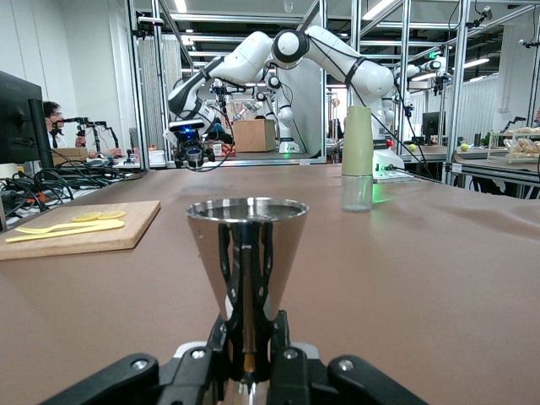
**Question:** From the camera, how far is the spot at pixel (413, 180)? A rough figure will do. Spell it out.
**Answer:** One thousand one hundred seventy-two millimetres

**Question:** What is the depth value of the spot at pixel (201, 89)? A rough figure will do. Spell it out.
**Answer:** One thousand one hundred ninety-two millimetres

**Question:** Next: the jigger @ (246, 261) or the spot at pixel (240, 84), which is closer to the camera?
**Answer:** The jigger @ (246, 261)

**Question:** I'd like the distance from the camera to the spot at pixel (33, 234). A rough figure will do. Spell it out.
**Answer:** Five hundred fifty-two millimetres

